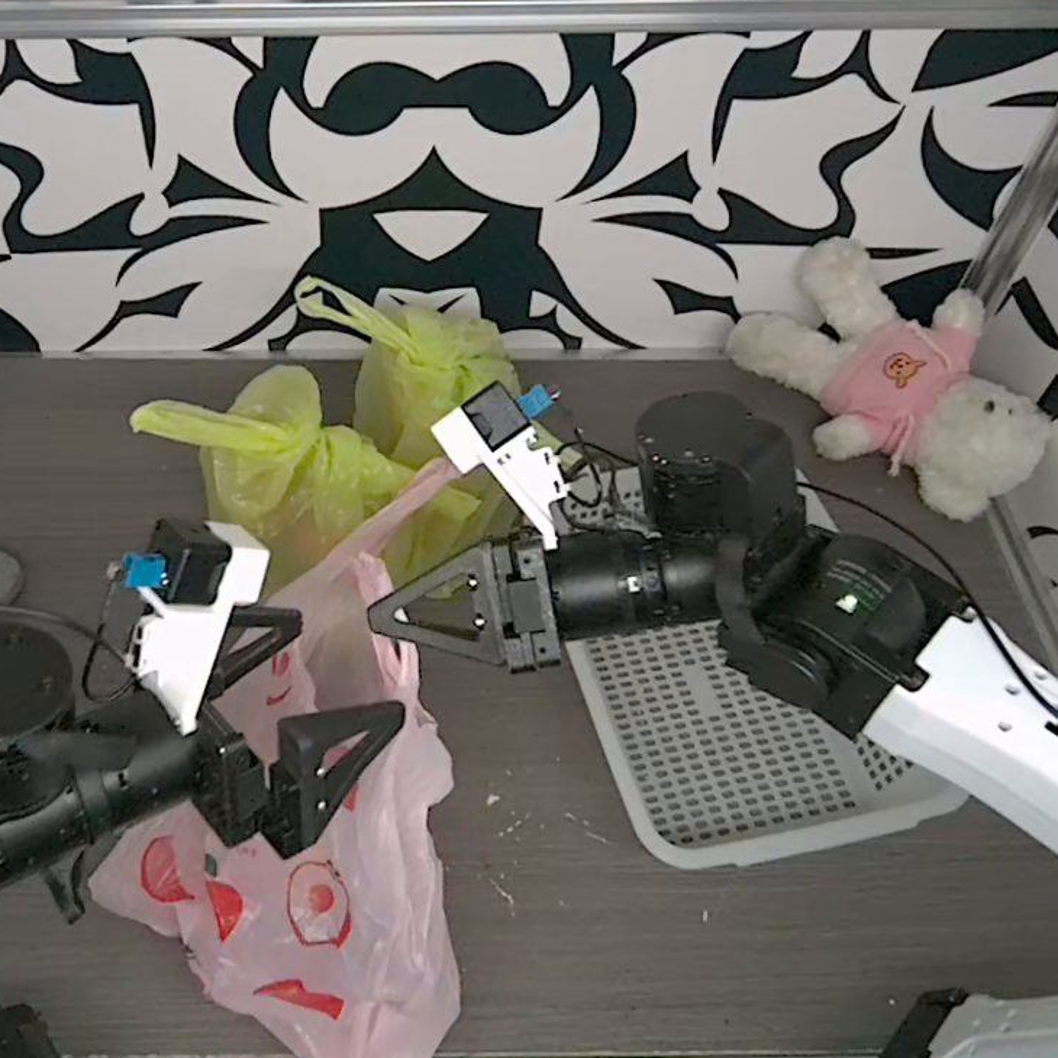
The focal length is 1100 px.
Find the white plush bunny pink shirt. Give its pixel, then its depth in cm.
(915, 397), 108.9 cm
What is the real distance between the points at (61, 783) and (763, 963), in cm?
61.7
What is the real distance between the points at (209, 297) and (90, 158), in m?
0.196
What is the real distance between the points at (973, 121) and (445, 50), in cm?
51.1
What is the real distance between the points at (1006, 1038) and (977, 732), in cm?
25.8
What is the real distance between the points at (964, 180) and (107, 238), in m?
0.873
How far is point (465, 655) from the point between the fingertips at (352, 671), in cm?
6.1
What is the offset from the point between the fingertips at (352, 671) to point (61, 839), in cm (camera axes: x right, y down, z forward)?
-12.3, 5.3, -10.5
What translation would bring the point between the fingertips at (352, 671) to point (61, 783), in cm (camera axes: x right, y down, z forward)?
-11.5, 2.1, -13.2
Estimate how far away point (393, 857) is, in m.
0.637
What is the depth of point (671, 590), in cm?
55.2
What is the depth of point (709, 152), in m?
1.088
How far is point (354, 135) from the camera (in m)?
1.064
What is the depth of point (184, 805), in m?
0.503
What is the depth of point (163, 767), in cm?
49.7
